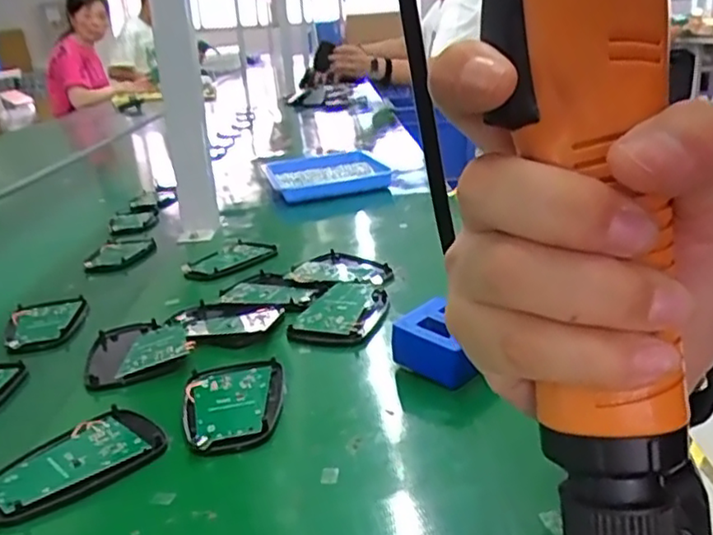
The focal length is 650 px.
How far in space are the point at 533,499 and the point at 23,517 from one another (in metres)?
0.26

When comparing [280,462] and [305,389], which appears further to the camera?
[305,389]

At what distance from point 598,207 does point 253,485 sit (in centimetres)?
26.2

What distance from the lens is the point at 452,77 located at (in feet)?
0.49

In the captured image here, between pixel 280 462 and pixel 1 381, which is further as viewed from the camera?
pixel 1 381

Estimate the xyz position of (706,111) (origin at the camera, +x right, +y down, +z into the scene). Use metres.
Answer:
(0.074, -0.033, 0.139)

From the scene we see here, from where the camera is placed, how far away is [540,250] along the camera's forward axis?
0.14 m

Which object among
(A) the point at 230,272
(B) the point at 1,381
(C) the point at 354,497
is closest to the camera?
(C) the point at 354,497

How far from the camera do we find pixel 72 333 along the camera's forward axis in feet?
1.82

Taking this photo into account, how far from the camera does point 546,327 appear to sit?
5.67 inches

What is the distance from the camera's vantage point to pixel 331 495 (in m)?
0.33

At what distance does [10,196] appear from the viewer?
115.4cm

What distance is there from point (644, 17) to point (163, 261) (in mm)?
652

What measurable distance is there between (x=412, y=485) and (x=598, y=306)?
21.8 cm

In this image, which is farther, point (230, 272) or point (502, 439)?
point (230, 272)

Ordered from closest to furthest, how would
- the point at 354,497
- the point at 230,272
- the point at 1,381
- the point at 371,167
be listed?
the point at 354,497
the point at 1,381
the point at 230,272
the point at 371,167

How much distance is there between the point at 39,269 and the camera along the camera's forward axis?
32.22 inches

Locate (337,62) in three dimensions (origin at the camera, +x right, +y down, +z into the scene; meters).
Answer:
(-0.055, -0.605, 1.935)

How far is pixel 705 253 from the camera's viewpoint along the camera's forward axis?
15.9 cm

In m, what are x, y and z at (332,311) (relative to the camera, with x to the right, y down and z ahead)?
(-0.019, 0.035, 0.515)

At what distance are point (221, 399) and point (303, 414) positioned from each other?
0.05 metres

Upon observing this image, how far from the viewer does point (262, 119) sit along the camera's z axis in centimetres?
220.6

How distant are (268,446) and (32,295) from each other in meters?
0.58
